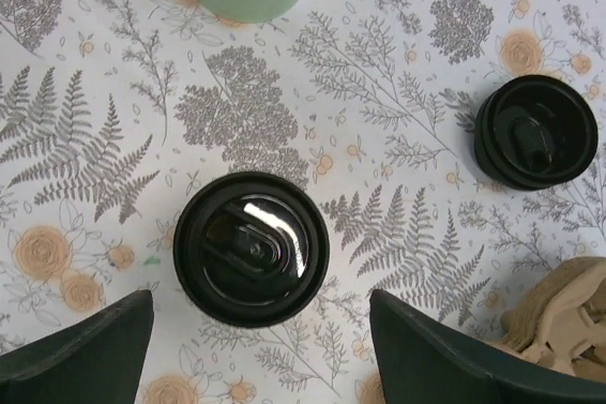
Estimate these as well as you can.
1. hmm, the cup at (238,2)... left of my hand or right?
The answer is left.
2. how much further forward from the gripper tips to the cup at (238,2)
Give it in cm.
Something like 25.6 centimeters.
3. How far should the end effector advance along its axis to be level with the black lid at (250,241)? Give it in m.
0.067 meters along the approach axis.
